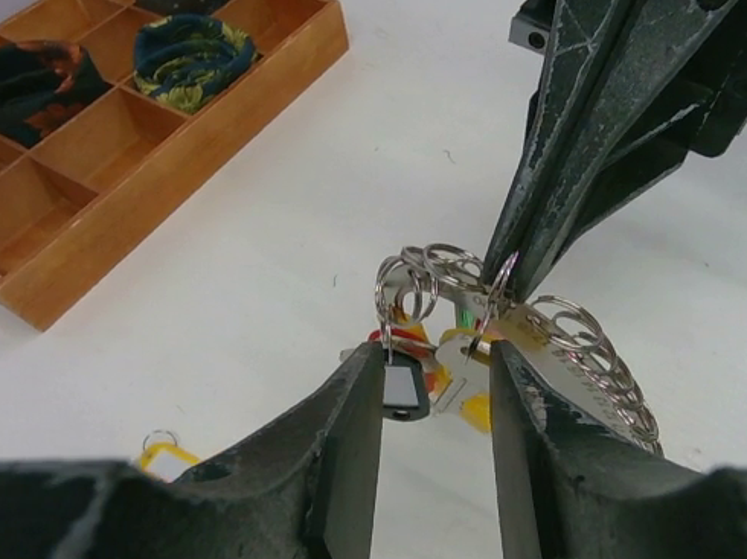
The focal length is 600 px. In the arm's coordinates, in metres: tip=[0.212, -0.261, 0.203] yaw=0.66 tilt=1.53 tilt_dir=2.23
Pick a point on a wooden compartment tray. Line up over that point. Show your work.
Wooden compartment tray: pixel (43, 217)
Going straight down, the gripper lands at: (473, 537)
Offset right in the image ≈ -0.309 m
Offset up in the image ≈ 0.228 m
Image right, in the arm's axes = (cos(yaw), sin(yaw)) = (cos(0.66), sin(0.66)) = (0.790, 0.613)
Image up, in the arm's axes = (-sin(yaw), cos(yaw)) = (-0.613, 0.790)
Move = offset right × image right + offset up × image up = -0.309 × (0.790, 0.613) + 0.228 × (-0.613, 0.790) = (-0.384, -0.009) m
New position = tip + move = (0.212, -0.261) + (-0.384, -0.009) = (-0.172, -0.270) m
Length of the move = √((-0.384)² + (-0.009)²) = 0.384 m
Lined up before moving (within 0.02 m)? 0.384 ≥ 0.02, so no
